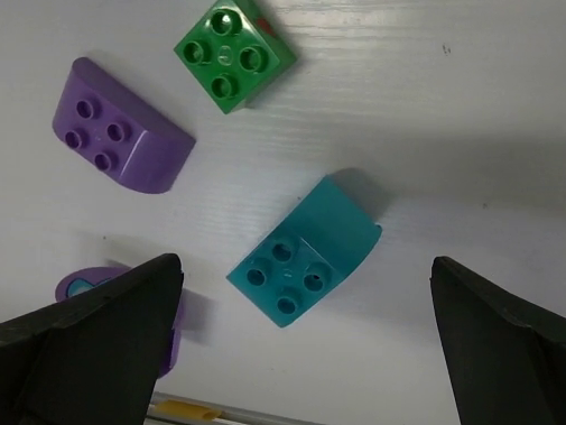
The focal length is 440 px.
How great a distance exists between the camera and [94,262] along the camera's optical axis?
250 millimetres

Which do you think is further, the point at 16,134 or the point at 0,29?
the point at 16,134

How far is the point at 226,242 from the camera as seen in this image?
21.6cm

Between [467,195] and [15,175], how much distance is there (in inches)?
8.96

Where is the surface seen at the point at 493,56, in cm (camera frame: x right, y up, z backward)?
(7.5, 5.5, -14.9)

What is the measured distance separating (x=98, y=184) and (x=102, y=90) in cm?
5.6

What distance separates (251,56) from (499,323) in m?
0.121

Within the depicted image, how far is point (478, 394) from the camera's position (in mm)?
101

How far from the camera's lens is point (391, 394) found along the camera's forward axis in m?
0.219

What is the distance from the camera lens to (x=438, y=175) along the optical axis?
171 mm

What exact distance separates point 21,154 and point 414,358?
22.3 centimetres

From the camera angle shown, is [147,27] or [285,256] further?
[147,27]

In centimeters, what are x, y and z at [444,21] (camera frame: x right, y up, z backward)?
(5.7, 6.8, -15.0)

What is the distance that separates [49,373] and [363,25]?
14.4 cm

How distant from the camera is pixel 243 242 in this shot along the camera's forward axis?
0.213m

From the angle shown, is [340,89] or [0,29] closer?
[340,89]

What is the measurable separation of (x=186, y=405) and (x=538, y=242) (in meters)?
0.221

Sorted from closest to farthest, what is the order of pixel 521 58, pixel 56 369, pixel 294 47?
pixel 56 369 < pixel 521 58 < pixel 294 47

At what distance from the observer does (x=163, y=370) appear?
21.9 centimetres

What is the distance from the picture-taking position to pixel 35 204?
247mm

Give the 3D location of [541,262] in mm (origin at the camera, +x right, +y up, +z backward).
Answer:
(105, -21, -170)

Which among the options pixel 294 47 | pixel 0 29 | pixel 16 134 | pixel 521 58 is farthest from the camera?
pixel 16 134

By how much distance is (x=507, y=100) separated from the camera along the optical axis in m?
0.153
